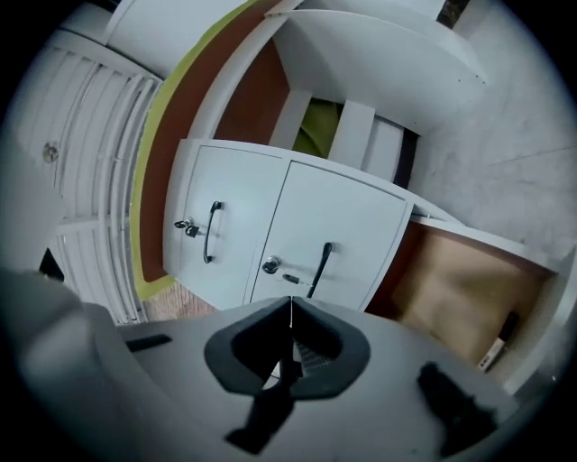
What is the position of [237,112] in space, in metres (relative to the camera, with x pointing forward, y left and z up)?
(0.306, 0.158, 0.347)

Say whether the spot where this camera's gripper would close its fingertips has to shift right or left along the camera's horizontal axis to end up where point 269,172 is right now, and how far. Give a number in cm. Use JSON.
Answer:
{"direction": "left", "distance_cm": 2.6}

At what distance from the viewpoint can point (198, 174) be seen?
0.702 feet

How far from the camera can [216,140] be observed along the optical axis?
0.197 m

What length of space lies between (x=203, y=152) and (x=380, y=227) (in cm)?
32.2

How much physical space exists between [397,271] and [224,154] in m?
0.454

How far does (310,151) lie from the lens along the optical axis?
0.627 metres

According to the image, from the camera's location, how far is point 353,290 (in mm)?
186

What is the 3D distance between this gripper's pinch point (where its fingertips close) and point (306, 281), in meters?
0.100

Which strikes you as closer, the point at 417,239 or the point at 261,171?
the point at 261,171

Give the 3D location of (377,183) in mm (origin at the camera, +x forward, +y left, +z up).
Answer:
(160, -115, 64)

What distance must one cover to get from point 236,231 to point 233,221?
0.055 feet

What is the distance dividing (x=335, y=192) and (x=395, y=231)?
0.101 metres

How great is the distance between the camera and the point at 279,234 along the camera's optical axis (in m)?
0.197

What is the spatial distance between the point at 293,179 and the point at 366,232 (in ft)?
0.408

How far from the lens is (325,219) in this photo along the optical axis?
0.593ft

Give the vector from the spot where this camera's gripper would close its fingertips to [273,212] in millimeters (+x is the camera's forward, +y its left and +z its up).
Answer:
(88, 19, 80)

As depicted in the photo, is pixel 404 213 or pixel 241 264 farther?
pixel 241 264

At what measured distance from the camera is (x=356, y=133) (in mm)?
495

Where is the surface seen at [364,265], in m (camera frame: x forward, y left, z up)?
(0.178, -0.104, -0.049)

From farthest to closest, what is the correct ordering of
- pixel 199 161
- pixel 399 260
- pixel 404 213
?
1. pixel 399 260
2. pixel 199 161
3. pixel 404 213

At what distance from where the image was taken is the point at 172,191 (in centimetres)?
23.3

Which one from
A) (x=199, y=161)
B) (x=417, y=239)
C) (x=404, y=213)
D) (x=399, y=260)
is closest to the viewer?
(x=404, y=213)

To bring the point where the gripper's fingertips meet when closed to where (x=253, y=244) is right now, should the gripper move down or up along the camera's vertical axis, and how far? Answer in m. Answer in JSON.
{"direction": "up", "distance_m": 0.032}

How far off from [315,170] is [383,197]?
99mm

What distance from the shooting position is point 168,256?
0.262 meters
